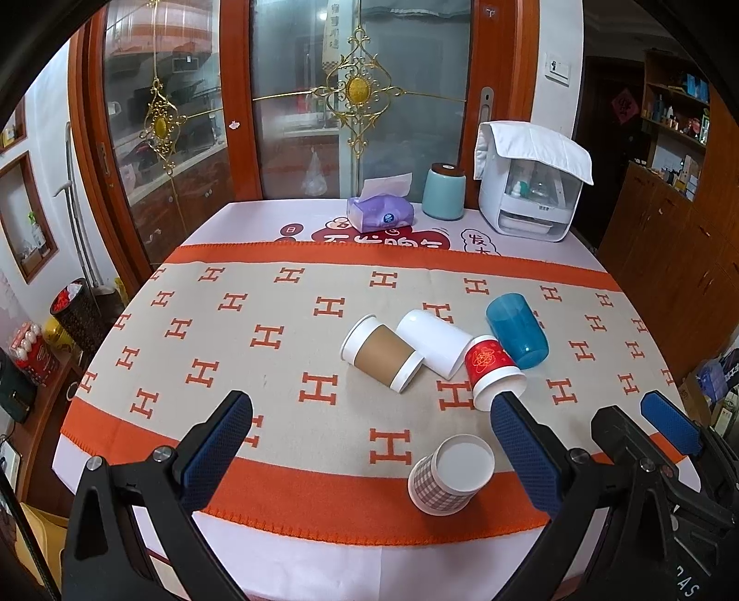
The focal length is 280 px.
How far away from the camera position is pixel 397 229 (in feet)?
2.11

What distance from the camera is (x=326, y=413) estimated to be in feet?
1.04

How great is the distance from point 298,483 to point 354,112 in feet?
2.67

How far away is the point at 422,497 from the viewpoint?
224 millimetres

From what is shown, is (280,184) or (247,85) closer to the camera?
(247,85)

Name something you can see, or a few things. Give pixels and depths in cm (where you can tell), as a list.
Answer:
- red cup (497, 372): 28.7 cm
- purple tissue pack (380, 211): 60.9 cm
- bin (76, 309)
- blue plastic cup (517, 331): 35.2 cm
- teal canister (443, 189): 63.6 cm
- white cup (434, 342): 33.7 cm

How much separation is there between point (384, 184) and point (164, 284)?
520mm

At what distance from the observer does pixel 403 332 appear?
0.36 m

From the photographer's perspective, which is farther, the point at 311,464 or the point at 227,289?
the point at 227,289

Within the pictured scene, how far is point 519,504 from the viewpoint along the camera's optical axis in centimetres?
22.8

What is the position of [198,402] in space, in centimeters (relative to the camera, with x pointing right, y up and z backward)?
(-22.3, -11.7, -31.3)

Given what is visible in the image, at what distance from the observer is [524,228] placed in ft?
2.09

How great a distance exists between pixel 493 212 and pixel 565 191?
0.21m

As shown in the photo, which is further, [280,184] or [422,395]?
[280,184]

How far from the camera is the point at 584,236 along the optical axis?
2138 millimetres

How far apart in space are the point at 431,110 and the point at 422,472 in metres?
0.81

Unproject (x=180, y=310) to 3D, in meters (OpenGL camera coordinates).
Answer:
(-0.337, 0.005, -0.432)

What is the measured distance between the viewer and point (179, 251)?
1.902 feet
